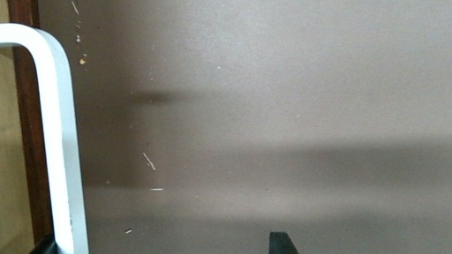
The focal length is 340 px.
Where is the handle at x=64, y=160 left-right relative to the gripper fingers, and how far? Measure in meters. left: 0.039
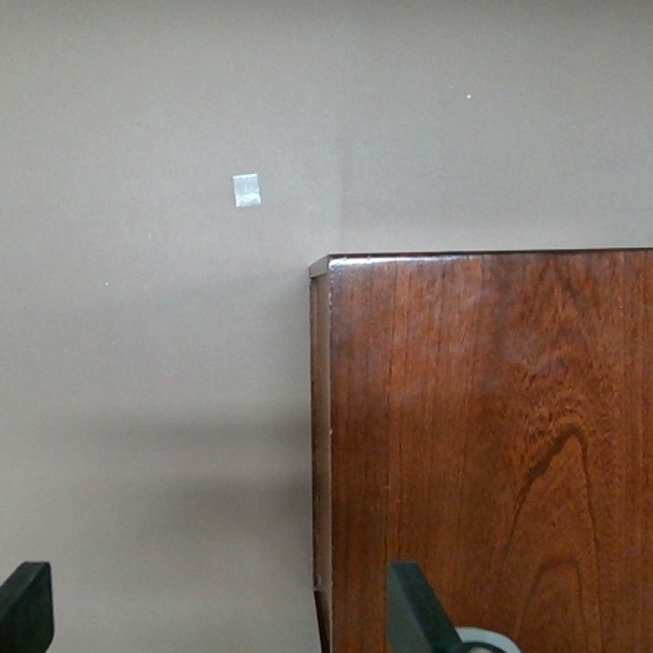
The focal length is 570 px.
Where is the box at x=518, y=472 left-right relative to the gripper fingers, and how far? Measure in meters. right: 0.180
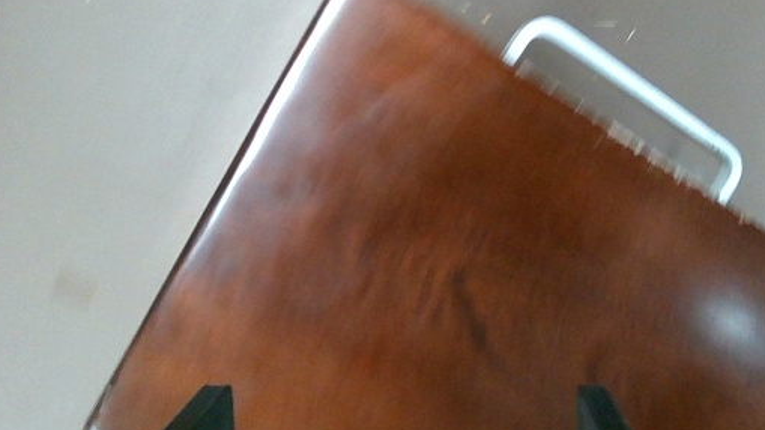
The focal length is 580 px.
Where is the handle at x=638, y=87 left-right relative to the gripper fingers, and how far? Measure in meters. right: 0.175
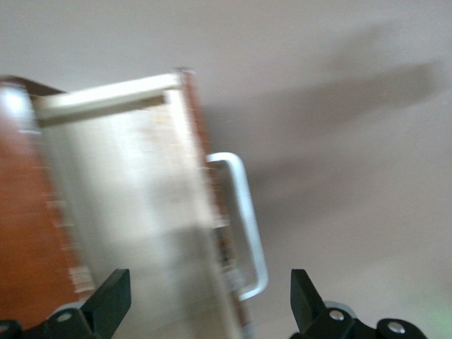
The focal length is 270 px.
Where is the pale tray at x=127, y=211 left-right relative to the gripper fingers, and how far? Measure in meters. left: 0.099
